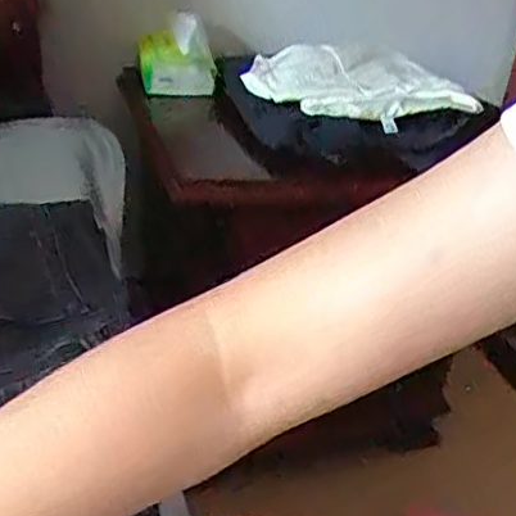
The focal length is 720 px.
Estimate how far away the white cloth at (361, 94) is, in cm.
99.4
